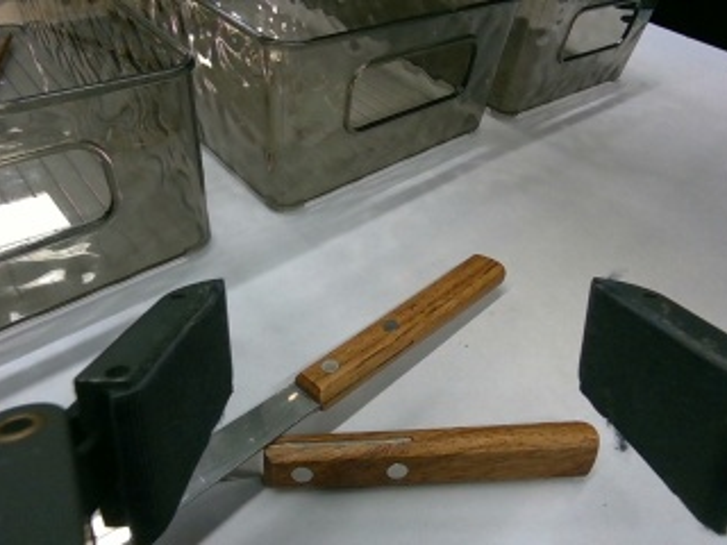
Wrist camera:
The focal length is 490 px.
need width of the wooden handle at (355, 359)
Roughly is fine. 13 millimeters
So how far away from us is the blade at (255, 428) in this picture? Roughly is fine. 140 millimeters
